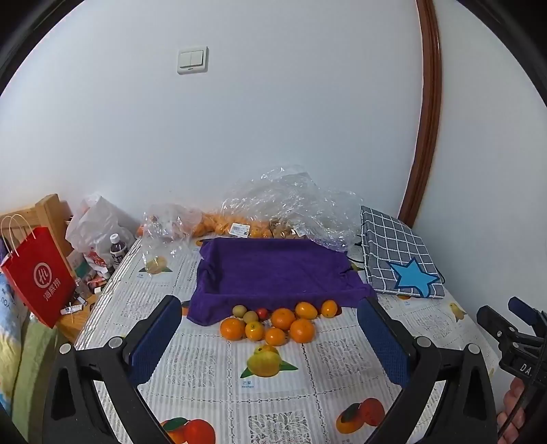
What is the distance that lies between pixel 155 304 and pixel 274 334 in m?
0.243

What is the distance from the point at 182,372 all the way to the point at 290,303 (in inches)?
9.06

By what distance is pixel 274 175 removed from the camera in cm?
63.6

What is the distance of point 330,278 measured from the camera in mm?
474

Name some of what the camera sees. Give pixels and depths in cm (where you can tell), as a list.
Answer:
- red paper bag (38, 277)
- blue star (415, 277): 45.3 cm
- bottle (118, 251): 50.3 cm
- purple cloth-lined tray (274, 270): 49.2 cm

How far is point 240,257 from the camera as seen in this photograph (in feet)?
1.727

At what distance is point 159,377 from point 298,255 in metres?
0.433

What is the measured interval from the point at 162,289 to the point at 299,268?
32.2cm

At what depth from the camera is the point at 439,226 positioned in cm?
57.1

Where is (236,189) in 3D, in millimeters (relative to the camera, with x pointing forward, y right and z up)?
(638, -106, 149)

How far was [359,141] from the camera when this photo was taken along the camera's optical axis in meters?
0.598

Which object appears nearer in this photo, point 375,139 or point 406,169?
point 375,139

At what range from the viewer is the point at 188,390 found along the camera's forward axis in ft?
0.744

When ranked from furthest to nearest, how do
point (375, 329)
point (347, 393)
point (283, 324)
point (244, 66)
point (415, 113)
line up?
point (415, 113) > point (244, 66) > point (283, 324) > point (347, 393) > point (375, 329)

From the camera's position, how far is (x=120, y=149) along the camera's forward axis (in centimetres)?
52.6

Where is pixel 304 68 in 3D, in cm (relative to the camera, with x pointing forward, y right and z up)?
(46.3, 10.1, 49.3)

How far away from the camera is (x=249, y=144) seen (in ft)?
1.920

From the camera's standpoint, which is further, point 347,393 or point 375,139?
point 375,139
